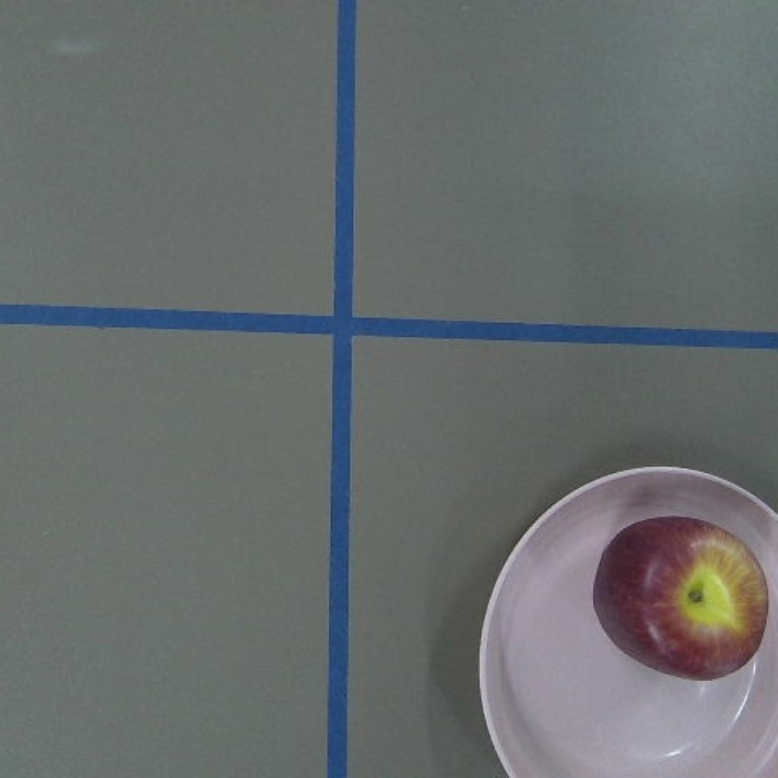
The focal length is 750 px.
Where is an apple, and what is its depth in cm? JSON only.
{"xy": [679, 592], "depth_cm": 35.3}
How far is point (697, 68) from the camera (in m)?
0.447
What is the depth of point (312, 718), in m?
0.388
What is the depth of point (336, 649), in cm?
39.2
